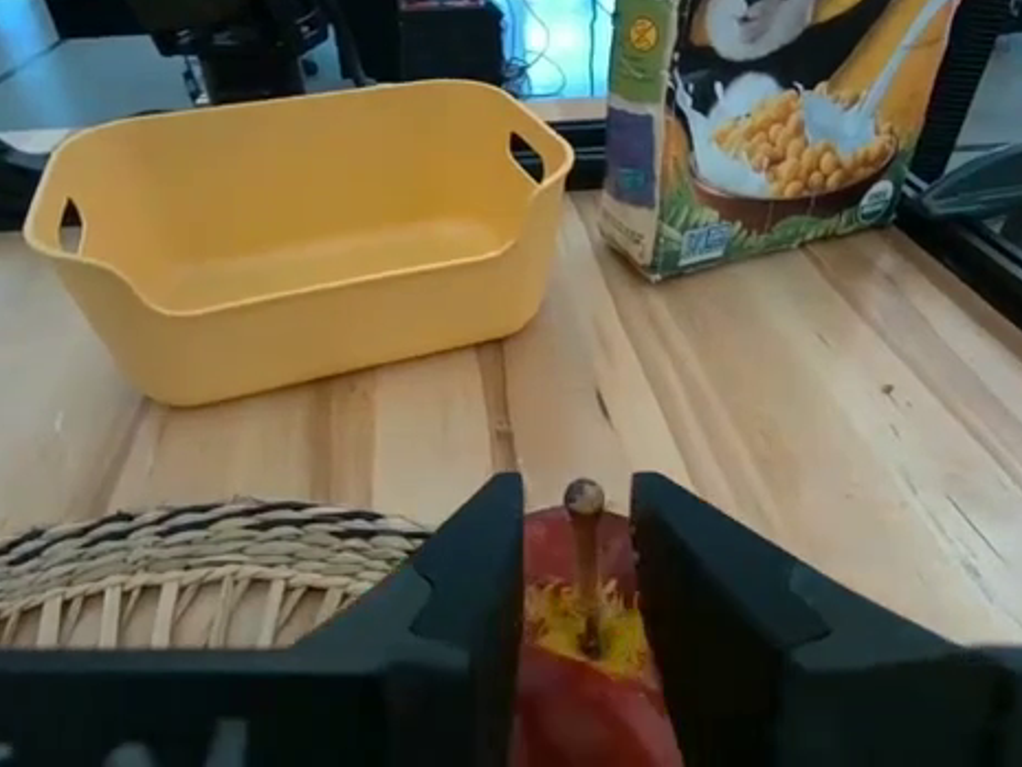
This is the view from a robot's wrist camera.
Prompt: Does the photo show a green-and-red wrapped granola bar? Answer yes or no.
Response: No

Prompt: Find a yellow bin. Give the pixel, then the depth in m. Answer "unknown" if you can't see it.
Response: (306, 227), 0.371 meters

